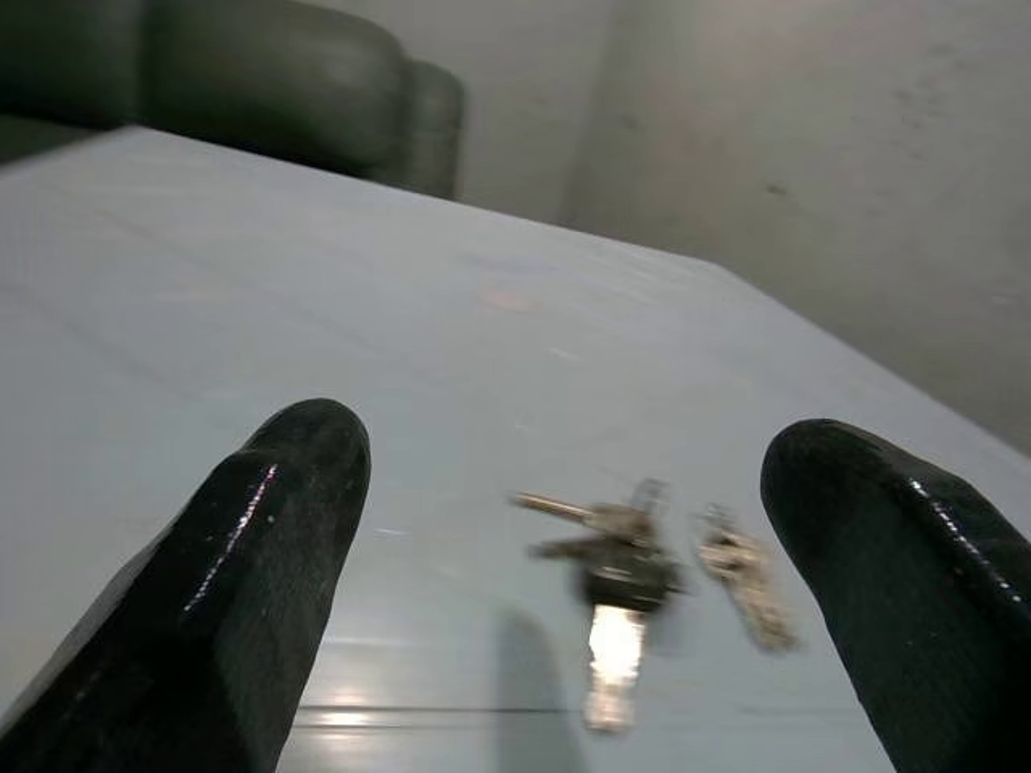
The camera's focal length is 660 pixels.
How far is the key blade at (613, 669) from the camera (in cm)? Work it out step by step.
Actual size ≈ 1.5 cm
Opposite edges: (592, 666), (638, 673)
Size in the image = sqrt((638 - 592)^2 + (673 - 666)^2) = 47 px
Depth = focal length * actual size / size in the image = 660 * 1.5 / 47 = 21.1 cm
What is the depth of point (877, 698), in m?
0.077
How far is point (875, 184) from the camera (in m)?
0.866
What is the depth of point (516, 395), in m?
0.365
